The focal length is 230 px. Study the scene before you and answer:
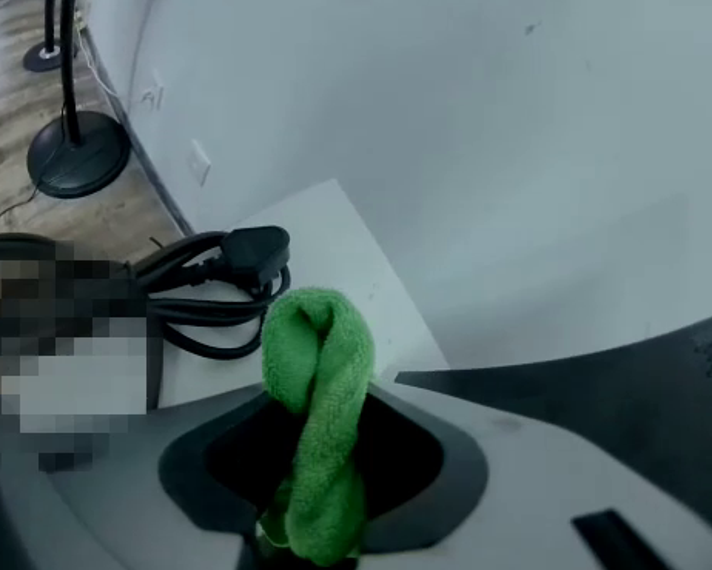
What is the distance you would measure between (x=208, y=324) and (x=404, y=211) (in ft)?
0.975

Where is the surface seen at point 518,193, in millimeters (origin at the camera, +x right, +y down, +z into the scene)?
(203, -109, 250)

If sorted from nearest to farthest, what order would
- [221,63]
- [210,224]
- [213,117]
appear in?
[221,63], [213,117], [210,224]

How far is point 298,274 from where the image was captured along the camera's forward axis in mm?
181

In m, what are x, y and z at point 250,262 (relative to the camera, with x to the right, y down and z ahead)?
(-0.057, -0.012, 0.119)

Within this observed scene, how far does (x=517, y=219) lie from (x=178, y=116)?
765 mm

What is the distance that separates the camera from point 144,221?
0.631m

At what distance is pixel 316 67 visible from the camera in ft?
0.829

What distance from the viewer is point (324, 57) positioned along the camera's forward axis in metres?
0.241

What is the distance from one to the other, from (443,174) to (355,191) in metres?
0.134

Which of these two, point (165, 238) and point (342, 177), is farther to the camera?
point (165, 238)

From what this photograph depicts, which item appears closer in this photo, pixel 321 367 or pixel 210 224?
pixel 321 367

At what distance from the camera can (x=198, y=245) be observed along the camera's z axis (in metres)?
0.110

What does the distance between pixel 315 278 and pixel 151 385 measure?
13.8 cm

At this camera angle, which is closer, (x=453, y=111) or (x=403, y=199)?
(x=453, y=111)

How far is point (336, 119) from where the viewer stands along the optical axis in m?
0.292

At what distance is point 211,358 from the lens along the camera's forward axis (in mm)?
113

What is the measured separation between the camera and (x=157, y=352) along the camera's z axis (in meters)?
0.096

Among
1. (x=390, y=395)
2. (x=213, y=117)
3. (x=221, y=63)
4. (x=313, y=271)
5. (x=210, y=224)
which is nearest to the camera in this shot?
(x=390, y=395)

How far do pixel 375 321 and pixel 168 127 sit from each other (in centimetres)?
75.4

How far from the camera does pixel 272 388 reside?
8.2cm

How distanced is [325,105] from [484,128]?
219 mm

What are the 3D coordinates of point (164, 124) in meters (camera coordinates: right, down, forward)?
(-0.545, -0.467, 0.451)
